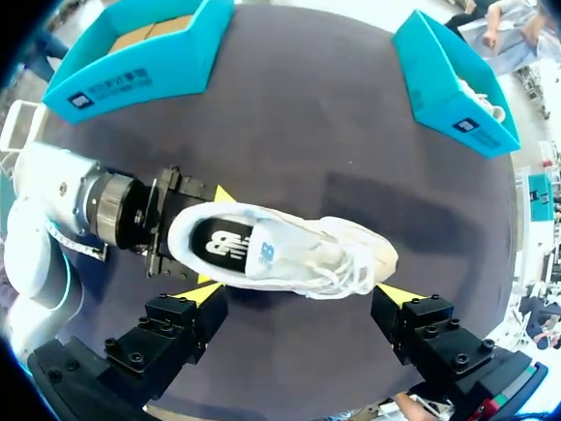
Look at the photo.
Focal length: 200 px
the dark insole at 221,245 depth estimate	0.236 m
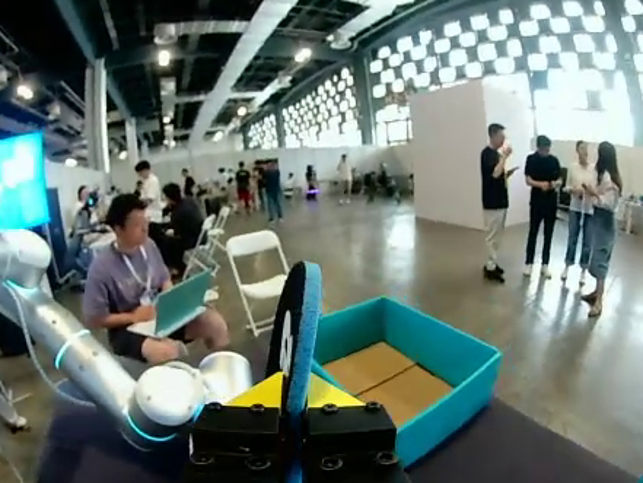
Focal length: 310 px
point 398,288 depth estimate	3.076 m
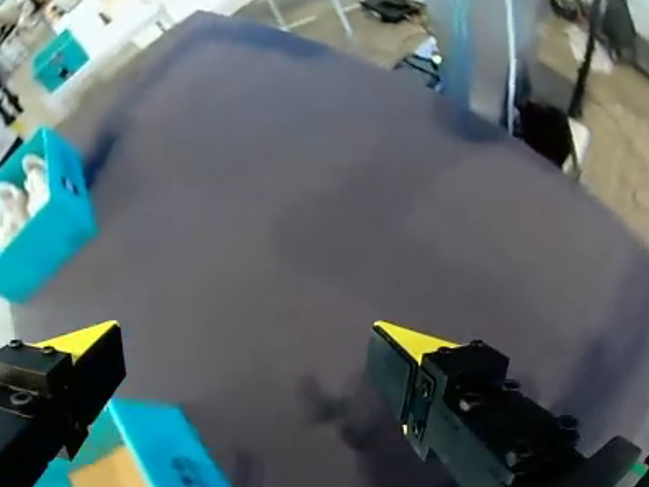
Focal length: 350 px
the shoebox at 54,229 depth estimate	0.517 m
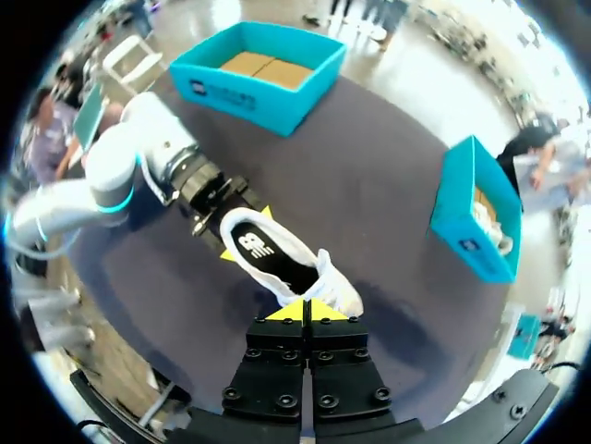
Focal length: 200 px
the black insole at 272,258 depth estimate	0.328 m
